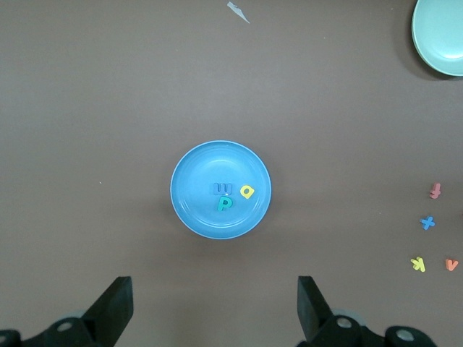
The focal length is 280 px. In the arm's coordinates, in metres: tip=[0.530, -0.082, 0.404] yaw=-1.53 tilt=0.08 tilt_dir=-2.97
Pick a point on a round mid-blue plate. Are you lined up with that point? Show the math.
Round mid-blue plate: pixel (221, 184)
Spot straight below the gripper: (226, 173)
Error right in the image ≈ -0.011 m
Error up in the image ≈ -0.022 m
Image right, in the arm's axes = (cos(yaw), sin(yaw)) = (cos(-1.53), sin(-1.53)) = (0.041, -0.999)
Image up, in the arm's axes = (-sin(yaw), cos(yaw)) = (0.999, 0.041)
Move = error right * image right + error up * image up = -0.011 * (0.041, -0.999) + (-0.022) * (0.999, 0.041) = (-0.022, 0.010) m
Goal = tip + move = (0.530, -0.082) + (-0.022, 0.010) = (0.508, -0.072) m
Distance to move = sqrt((-0.022)^2 + 0.010^2) = 0.024 m
Lined up (within 0.02 m)? 0.024 >= 0.02, so no
